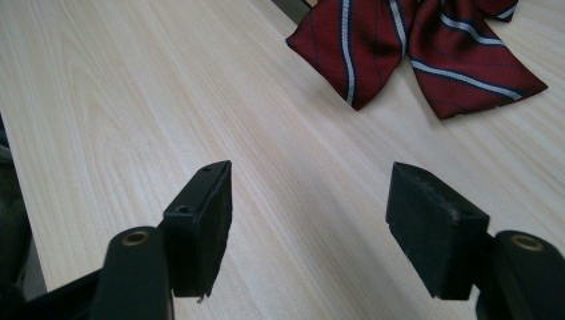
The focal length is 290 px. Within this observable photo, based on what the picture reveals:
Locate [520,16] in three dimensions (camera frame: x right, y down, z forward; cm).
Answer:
(15.3, -9.2, 18.4)

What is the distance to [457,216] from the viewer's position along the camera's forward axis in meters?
0.066

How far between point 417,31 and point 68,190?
0.247 meters

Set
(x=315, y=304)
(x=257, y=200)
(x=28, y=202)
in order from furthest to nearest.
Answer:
(x=28, y=202) > (x=257, y=200) > (x=315, y=304)

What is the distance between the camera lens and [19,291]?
240 millimetres

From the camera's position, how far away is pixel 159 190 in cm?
18.3

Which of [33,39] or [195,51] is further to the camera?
[33,39]

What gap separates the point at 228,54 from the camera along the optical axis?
0.687ft

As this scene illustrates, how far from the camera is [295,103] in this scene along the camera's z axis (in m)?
0.188

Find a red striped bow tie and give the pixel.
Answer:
(412, 46)

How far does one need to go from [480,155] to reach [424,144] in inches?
1.17

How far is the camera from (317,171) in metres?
0.171

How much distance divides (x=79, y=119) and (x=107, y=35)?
7.8cm

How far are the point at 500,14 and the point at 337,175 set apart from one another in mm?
145

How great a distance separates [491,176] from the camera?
156mm

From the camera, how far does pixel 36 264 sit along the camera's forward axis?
24.3 centimetres

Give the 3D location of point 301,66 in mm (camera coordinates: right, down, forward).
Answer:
(14, -64, 196)

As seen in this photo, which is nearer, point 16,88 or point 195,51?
point 195,51
